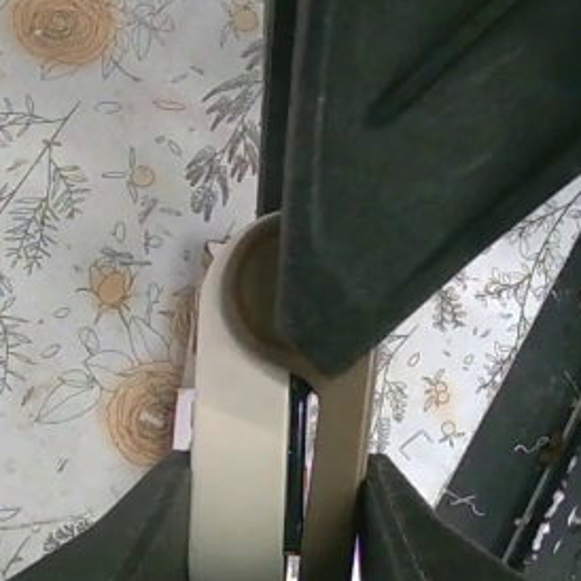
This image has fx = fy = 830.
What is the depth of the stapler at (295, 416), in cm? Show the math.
Actual size ~ 2.7 cm
Endpoints: (195, 410), (369, 421)
Apparent size = sqrt((369 - 195)**2 + (421 - 410)**2) = 174 px
Depth = focal length * actual size / apparent size = 830 * 2.7 / 174 = 12.9 cm
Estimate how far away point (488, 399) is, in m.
0.34
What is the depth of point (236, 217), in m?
0.33
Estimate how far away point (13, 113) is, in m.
0.33
